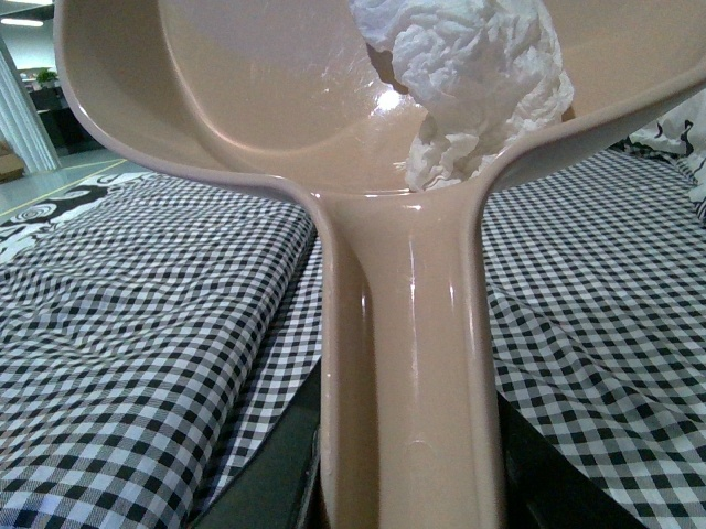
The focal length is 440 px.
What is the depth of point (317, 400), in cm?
7.9
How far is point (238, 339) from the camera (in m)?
0.488
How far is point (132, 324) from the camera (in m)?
0.527
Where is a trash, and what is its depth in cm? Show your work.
Location: (474, 77)
Endpoints: (408, 90), (557, 41)
Apparent size = √((557 - 408)² + (90 - 41)²) = 157 px
Real size ≈ 4.4 cm
Distance = focal length × real size / apparent size = 440 × 4.4 / 157 = 12.3 cm
